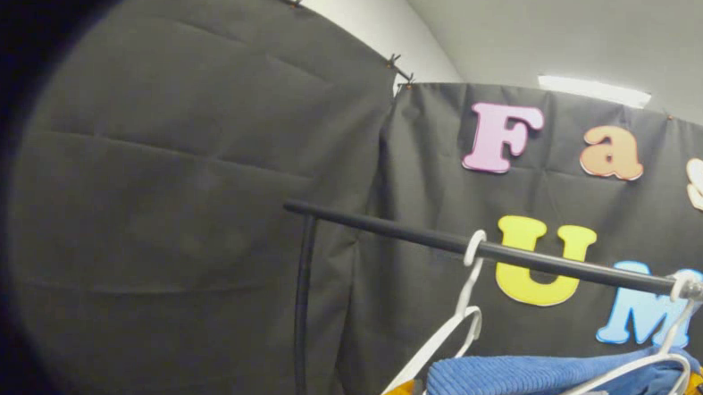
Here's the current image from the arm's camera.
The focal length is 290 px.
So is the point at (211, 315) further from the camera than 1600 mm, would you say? nope
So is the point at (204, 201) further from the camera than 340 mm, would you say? yep
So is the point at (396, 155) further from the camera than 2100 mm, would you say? nope
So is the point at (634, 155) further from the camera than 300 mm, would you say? yep
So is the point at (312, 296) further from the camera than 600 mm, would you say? yep
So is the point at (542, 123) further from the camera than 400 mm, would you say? yep
